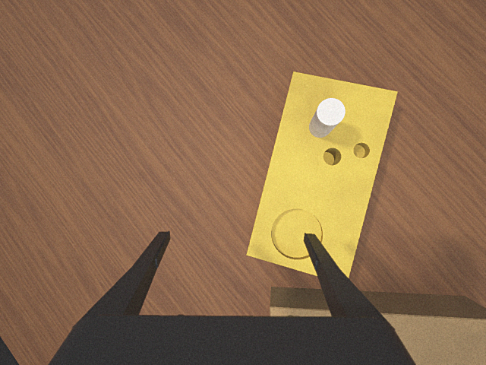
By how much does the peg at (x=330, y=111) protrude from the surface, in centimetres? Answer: 4.6 cm
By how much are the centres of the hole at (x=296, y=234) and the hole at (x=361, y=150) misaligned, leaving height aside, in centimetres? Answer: 9.3 cm
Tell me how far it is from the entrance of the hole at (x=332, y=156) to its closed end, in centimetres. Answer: 2.9 cm
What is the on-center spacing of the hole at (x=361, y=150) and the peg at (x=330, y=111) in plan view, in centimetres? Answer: 4.1 cm
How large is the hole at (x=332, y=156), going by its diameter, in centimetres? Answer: 1.6 cm
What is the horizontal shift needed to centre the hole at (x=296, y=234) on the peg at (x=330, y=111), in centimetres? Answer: 9.9 cm
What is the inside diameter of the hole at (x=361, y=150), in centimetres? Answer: 1.4 cm
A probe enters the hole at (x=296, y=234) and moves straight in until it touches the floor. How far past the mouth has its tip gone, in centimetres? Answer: 0.7 cm
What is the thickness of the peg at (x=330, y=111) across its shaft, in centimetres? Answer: 2.0 cm
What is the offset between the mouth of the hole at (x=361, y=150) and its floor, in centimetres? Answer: 1.2 cm
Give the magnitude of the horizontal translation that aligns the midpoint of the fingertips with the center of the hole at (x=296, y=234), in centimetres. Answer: 4.3 cm
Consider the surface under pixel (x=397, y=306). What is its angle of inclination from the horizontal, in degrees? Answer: 90°
